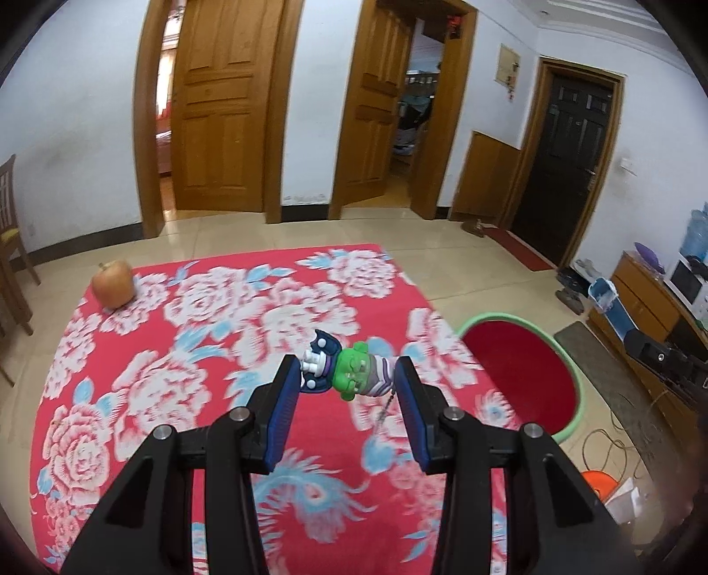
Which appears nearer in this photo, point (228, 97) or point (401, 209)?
point (228, 97)

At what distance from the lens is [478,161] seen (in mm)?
2040

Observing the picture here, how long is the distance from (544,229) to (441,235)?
4.023 ft

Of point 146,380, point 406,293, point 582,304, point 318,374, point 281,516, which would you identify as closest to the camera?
point 318,374

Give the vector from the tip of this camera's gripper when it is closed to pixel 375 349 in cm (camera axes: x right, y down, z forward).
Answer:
(2.9, 3.0, 17.6)

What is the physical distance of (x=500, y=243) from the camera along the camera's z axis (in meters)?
2.189

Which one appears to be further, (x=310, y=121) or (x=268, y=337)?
(x=310, y=121)

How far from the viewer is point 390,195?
2.668 meters

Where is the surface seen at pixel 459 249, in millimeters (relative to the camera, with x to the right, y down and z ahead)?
(808, -326, 1904)

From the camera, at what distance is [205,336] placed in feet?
0.914

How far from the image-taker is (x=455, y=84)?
154.6 cm

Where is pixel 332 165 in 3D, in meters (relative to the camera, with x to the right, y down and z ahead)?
(-0.127, -0.861, 1.698)

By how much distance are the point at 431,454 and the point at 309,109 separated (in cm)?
179.4

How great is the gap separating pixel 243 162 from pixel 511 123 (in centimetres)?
241.4

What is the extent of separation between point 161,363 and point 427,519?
0.300 metres

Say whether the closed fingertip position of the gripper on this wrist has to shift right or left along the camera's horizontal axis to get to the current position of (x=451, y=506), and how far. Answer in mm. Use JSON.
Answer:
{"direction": "right", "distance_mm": 23}

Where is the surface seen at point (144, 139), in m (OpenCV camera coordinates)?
(-1.227, -0.917, 1.072)

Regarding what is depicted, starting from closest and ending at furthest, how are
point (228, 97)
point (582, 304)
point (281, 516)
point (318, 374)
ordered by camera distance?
point (318, 374) → point (281, 516) → point (228, 97) → point (582, 304)

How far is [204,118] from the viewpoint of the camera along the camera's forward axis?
56.12 inches

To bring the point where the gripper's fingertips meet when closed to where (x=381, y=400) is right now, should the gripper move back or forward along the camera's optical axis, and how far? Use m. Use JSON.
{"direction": "forward", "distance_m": 0.122}

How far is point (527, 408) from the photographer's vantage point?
1.358 feet

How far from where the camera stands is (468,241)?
2.066 m

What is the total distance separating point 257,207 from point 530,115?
2.737 meters

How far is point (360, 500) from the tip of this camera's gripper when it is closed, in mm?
136

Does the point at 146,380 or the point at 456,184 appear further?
the point at 456,184

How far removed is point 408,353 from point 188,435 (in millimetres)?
269

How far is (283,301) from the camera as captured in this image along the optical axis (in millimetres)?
349
